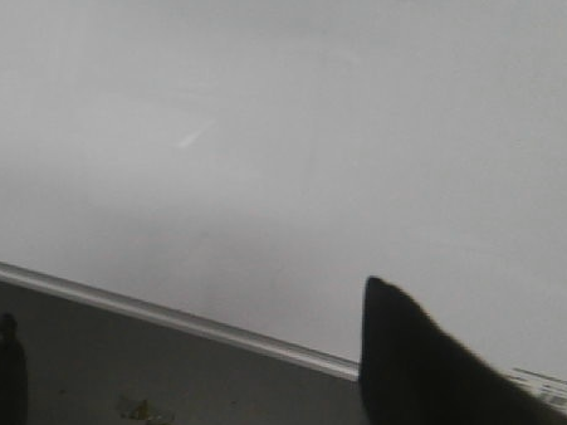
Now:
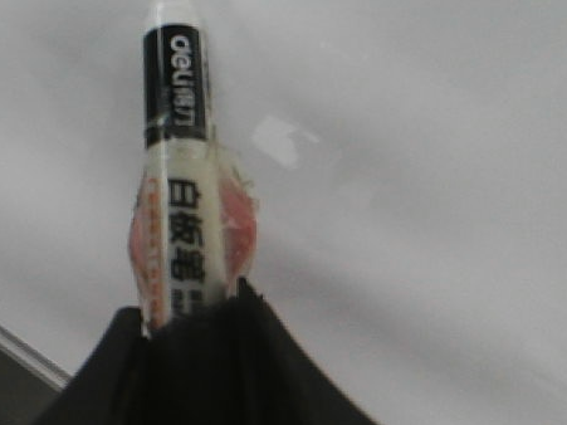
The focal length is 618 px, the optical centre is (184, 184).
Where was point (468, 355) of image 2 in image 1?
[170, 95]
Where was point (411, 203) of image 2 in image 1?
[97, 15]
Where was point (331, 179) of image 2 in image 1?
[59, 20]
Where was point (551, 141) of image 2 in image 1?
out of view
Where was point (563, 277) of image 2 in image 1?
[174, 22]
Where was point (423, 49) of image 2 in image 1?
out of view
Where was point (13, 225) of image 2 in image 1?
out of view
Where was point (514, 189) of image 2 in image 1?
out of view
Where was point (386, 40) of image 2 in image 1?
out of view
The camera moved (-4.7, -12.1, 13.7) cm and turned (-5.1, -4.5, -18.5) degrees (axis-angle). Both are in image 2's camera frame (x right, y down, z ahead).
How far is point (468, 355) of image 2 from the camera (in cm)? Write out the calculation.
In image 1: (170, 95)
Lens distortion: small
With the camera's turn undone = (170, 95) rotated by (5.1, 4.5, 18.5) degrees = (256, 47)
Disparity in y = 47 - 355 = -308 px
Pixels from centre = 47 - 184 = -137 px
Depth = (focal length * move down - pixels from centre * move ahead) / disparity = (618 * (-12.1) - (-137) * 13.7) / (-308) = (-7477.8 - (-1876.9)) / (-308) = -5600.9 / (-308) = 18.2 cm
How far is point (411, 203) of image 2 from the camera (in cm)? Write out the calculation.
In image 1: (97, 15)
Lens distortion: small
With the camera's turn undone = (97, 15) rotated by (5.1, 4.5, 18.5) degrees = (212, -56)
Disparity in y = -56 - 203 = -259 px
Pixels from centre = -56 - 184 = -240 px
Depth = (focal length * move down - pixels from centre * move ahead) / disparity = (618 * (-12.1) - (-240) * 13.7) / (-259) = (-7477.8 - (-3288)) / (-259) = -4189.8 / (-259) = 16.2 cm
